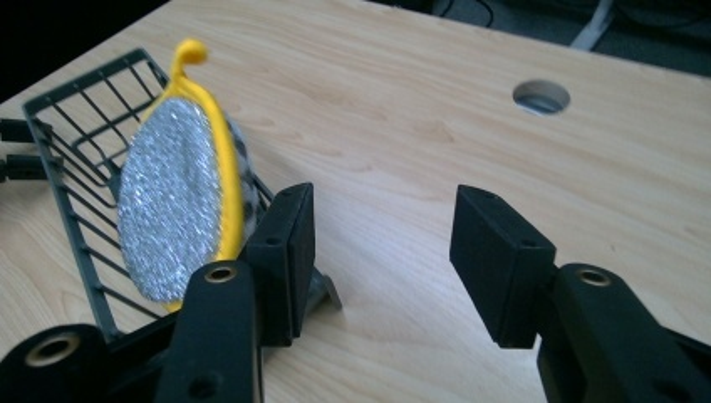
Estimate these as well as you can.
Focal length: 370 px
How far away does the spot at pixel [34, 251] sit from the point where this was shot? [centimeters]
Maybe 30.7 cm.
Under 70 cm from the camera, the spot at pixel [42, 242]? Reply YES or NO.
YES
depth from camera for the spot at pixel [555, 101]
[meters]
It's 0.333 m away.
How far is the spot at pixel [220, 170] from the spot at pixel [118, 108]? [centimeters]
I'd say 34.2 cm.
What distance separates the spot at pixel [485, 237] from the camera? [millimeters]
It's 86 mm away.
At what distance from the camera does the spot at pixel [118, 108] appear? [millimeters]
That's 410 mm.
